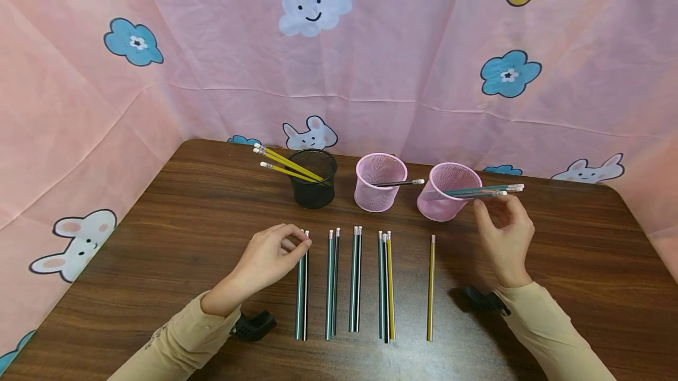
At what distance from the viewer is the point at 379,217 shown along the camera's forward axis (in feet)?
1.642

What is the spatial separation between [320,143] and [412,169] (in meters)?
0.226

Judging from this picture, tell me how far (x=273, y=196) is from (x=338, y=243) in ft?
0.572

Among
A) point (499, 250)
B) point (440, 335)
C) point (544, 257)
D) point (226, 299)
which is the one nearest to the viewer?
point (226, 299)

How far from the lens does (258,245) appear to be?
0.330 m

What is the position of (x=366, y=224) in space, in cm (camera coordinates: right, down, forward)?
(3.4, 7.4, 48.5)

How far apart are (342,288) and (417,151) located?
0.346 meters

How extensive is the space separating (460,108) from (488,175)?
0.741 ft

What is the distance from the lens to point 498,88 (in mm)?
417

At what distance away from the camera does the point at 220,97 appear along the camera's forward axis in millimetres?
505

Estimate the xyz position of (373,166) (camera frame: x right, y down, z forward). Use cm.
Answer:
(4.4, -4.7, 46.4)

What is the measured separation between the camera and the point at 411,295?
1.354ft

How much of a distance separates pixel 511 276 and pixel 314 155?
36.0 cm

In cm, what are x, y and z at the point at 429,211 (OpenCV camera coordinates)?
(15.9, 4.7, 50.5)

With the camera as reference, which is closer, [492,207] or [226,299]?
[226,299]

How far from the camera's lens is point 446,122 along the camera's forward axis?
47.7 cm

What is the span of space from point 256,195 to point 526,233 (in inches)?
18.14

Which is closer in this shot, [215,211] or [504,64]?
[504,64]

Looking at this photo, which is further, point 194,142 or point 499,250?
point 194,142

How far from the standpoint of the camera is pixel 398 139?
21.28 inches

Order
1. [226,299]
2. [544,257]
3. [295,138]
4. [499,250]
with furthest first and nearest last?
[295,138]
[544,257]
[499,250]
[226,299]

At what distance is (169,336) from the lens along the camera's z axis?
0.271 metres

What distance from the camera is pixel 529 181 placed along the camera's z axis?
0.597 meters
